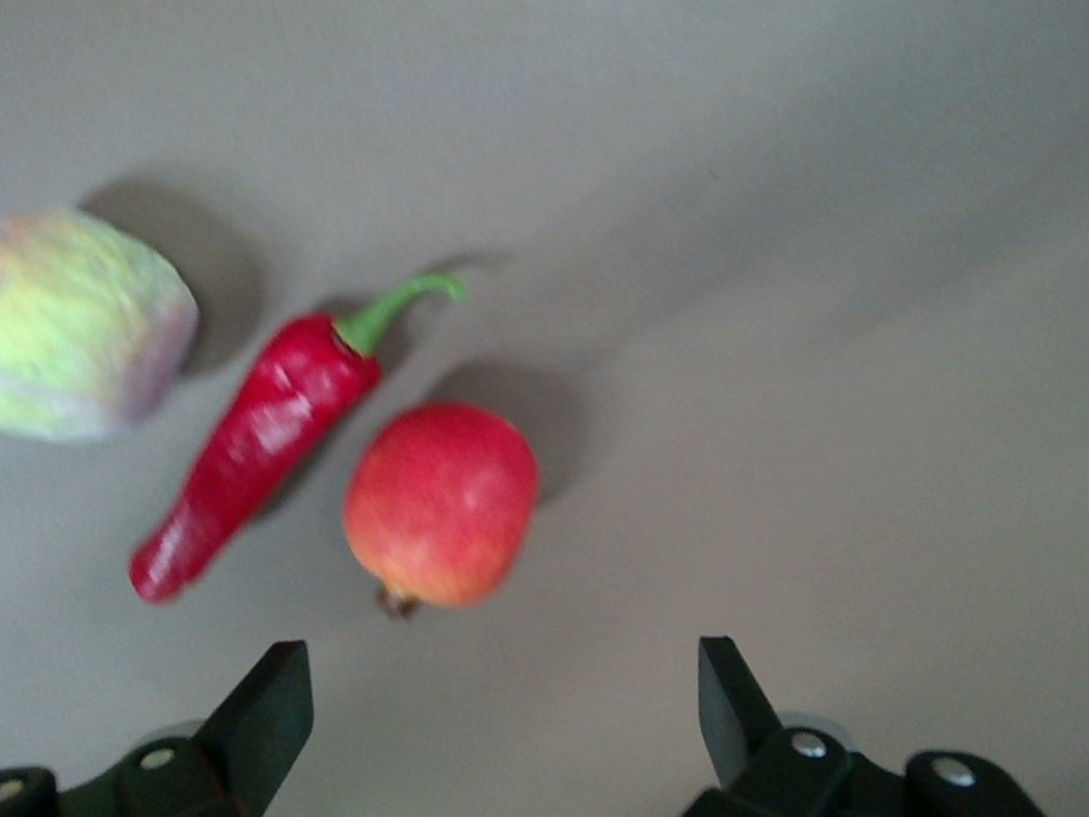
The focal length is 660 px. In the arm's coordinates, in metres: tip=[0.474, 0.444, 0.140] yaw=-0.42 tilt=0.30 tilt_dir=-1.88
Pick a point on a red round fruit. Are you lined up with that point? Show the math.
Red round fruit: pixel (441, 502)
Where the gripper would land: (508, 485)
Gap right in the picture ≈ -0.023 m
Gap up in the picture ≈ -0.003 m
Picture right, in the arm's axes = (cos(yaw), sin(yaw)) = (cos(-0.42), sin(-0.42)) = (0.913, -0.408)
Picture up, in the arm's axes = (-sin(yaw), cos(yaw)) = (0.408, 0.913)
Move = gap right · picture right + gap up · picture up = -0.023 · (0.913, -0.408) + (-0.003) · (0.408, 0.913) = (-0.022, 0.007) m
Target = tip + move = (0.474, 0.444) + (-0.022, 0.007) = (0.452, 0.451) m
Length of the move = √((-0.022)² + 0.007²) = 0.023 m
Lined up (within 0.02 m)? 0.023 ≥ 0.02, so no
